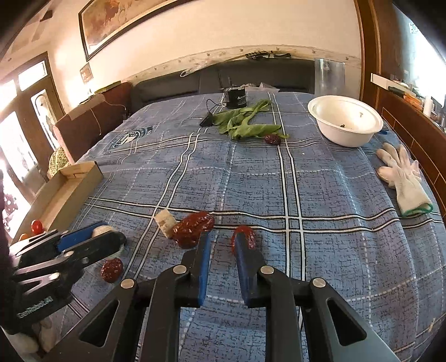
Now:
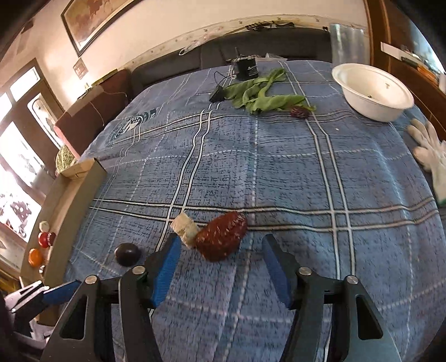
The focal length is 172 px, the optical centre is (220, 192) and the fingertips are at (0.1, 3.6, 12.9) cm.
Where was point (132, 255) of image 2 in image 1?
[118, 241]
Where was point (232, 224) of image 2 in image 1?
[201, 219]
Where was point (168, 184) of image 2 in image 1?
[156, 190]
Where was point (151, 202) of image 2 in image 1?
[140, 203]
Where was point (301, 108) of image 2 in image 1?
[275, 136]
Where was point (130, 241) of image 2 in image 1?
[118, 232]
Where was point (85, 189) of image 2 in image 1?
[82, 188]
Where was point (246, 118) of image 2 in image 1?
[226, 142]
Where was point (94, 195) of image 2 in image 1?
[90, 194]
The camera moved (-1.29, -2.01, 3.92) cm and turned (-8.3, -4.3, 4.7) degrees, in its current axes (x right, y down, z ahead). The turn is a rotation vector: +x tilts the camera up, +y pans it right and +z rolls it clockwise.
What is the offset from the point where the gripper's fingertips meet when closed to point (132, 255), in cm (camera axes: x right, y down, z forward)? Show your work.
Match in image 1: (118, 241)
Lens distortion: large, but it has little effect on this depth
With the camera's turn undone = (118, 241) rotated by (8.3, 4.3, -4.7) degrees = (141, 221)
Parallax in y = 221 - 255 = -34 px
Pixels from centre = 221 - 192 = 29 px
Depth = (focal length * move down - pixels from centre * move ahead) / parallax = (172 * (-2.01) - 29 * 3.92) / (-34) = (-345.72 - 113.68) / (-34) = -459.4 / (-34) = 13.5 cm
Right of the camera: about -8.1 cm
Down from the camera: about 5.8 cm
Offset = (right, down, depth) - fingertips = (-8.1, 5.8, 13.5) - (0.1, 3.6, 12.9) = (-8.2, 2.2, 0.6) cm
If I closed now, would that point be between the fingertips? no
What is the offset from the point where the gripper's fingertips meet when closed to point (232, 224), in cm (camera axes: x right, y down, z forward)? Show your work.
Match in image 1: (201, 219)
Lens distortion: small
With the camera's turn undone = (201, 219) rotated by (8.3, 4.3, -4.7) degrees = (215, 195)
Parallax in y = 195 - 224 = -29 px
Pixels from centre = 195 - 192 = 3 px
Depth = (focal length * move down - pixels from centre * move ahead) / parallax = (172 * (-2.01) - 3 * 3.92) / (-29) = (-345.72 - 11.76) / (-29) = -357.48 / (-29) = 12.3 cm
Right of the camera = (x - centre x) * depth / focal length = (232 - 220) * 12.3 / 172 = 0.9 cm
Down from the camera = (y - centre y) * depth / focal length = (224 - 192) * 12.3 / 172 = 2.3 cm
Offset = (right, down, depth) - fingertips = (0.9, 2.3, 12.3) - (0.1, 3.6, 12.9) = (0.8, -1.3, -0.6) cm
If I closed now, would that point be between the fingertips? maybe
